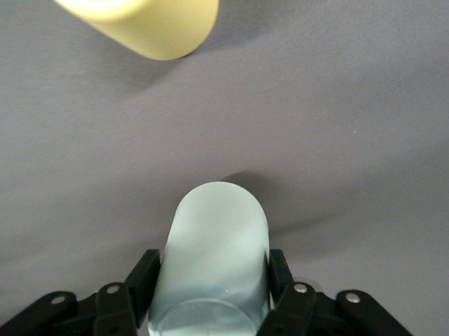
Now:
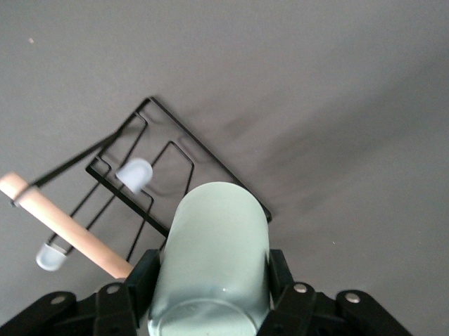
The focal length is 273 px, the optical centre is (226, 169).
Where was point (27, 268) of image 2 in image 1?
out of view
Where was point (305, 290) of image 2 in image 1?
on the gripper
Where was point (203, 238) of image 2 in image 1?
moved
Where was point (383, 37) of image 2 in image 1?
[174, 211]
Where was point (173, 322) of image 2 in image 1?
moved
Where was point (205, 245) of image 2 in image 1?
moved
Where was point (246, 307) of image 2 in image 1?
moved
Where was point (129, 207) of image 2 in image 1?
out of view
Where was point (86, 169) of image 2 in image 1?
out of view
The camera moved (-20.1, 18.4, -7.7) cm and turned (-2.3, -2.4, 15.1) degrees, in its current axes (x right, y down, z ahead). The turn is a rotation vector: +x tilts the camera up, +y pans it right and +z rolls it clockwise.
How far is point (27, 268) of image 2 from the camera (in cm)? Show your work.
Same point in image 1: out of view, so can't triangulate
Depth ~ 41.8 cm
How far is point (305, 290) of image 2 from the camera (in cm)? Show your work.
Same point in image 1: it moves with the camera, so can't triangulate
Depth ~ 11.0 cm
